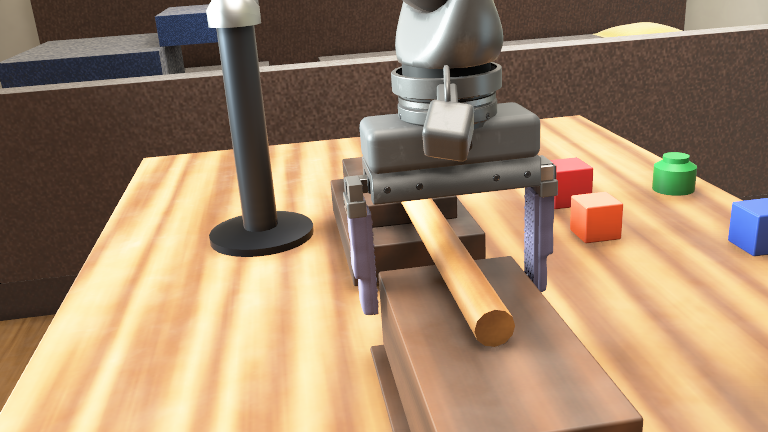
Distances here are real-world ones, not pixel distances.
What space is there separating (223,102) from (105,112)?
0.35m

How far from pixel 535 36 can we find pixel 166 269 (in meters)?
2.95

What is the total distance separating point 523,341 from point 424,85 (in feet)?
0.53

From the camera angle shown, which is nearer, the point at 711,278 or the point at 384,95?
the point at 711,278

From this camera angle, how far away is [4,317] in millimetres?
2319

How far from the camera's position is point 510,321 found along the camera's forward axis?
1.348 ft

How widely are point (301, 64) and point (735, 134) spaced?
59.52 inches

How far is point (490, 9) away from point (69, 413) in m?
0.38

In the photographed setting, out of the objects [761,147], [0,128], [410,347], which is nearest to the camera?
[410,347]

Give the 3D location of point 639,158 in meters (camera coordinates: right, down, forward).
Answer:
(0.336, -0.076, 0.949)

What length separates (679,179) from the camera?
0.80m

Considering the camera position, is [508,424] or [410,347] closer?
[508,424]

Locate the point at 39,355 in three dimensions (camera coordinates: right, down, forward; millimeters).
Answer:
(-270, 109, 565)

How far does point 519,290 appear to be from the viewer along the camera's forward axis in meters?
0.48

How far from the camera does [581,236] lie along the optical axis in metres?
0.71

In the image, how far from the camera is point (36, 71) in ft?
7.54

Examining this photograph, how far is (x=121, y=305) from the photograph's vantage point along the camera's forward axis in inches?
25.11

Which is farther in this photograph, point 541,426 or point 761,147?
point 761,147

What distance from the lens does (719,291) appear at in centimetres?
59.6

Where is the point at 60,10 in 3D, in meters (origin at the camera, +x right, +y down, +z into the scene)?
(-1.347, -0.855, 3.006)

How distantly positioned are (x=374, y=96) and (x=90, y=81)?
870 millimetres

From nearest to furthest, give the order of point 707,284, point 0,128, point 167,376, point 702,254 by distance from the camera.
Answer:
point 167,376
point 707,284
point 702,254
point 0,128

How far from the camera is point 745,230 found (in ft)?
2.16
